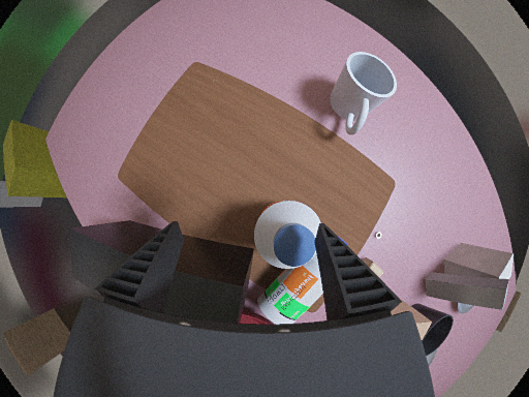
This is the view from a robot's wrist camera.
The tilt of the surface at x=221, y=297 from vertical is 90°.
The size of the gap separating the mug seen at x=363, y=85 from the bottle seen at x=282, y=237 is 0.11 m.
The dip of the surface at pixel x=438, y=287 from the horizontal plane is 73°.
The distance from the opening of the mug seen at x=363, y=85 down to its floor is 0.09 m.
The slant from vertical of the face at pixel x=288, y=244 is 90°.
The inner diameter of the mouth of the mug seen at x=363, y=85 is 0.06 m.
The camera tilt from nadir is 1°.
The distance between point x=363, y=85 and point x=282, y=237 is 0.27 m.
